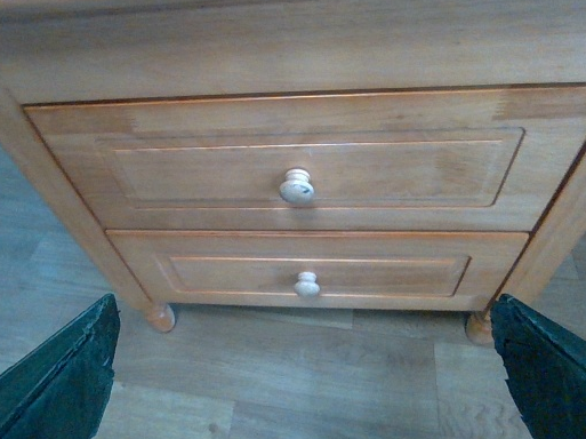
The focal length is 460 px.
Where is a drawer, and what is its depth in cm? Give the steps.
Position in the image: (442, 271)
Edges: (130, 268), (507, 271)
Span in the image = sqrt((507 - 130)^2 + (271 - 268)^2) = 377 px
Actual span: about 36.6 cm
Distance from the camera = focal length * actual span / span in the image = 460 * 36.6 / 377 = 44.7 cm
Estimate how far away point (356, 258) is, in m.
0.418
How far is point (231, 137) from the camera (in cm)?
31.0
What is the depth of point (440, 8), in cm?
22.2
